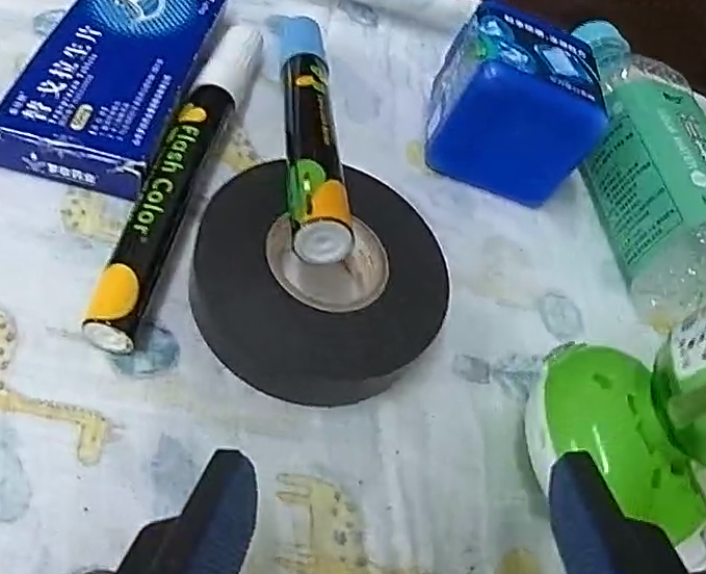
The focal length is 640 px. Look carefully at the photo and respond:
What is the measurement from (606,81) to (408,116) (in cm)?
8.8

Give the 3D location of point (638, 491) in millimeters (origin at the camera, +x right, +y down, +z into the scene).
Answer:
(72, 52, 145)

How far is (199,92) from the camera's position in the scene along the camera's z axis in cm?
20.2

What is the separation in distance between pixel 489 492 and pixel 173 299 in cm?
10.7

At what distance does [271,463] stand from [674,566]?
0.354 feet

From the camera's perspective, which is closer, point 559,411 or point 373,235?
point 559,411

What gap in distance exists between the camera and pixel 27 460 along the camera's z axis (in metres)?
0.140

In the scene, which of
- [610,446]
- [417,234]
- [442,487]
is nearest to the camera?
[610,446]

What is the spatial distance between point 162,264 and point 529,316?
4.91 inches

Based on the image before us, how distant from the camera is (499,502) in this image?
0.174m

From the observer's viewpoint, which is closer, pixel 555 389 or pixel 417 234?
pixel 555 389

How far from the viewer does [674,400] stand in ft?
0.488

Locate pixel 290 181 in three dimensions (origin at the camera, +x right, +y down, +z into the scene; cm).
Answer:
(-1.7, -2.9, 17.1)

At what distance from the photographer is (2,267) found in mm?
164

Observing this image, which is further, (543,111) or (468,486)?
(543,111)

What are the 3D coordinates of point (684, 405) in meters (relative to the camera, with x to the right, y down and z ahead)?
(0.085, 0.030, 0.145)

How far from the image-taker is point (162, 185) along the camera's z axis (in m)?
0.178

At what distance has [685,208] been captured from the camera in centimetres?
20.9

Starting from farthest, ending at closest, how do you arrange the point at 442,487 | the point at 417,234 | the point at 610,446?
the point at 417,234
the point at 442,487
the point at 610,446

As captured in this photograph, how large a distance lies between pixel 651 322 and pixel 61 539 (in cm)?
22.2

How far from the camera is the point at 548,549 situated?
17.0 cm

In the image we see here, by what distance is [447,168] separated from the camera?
0.236 meters
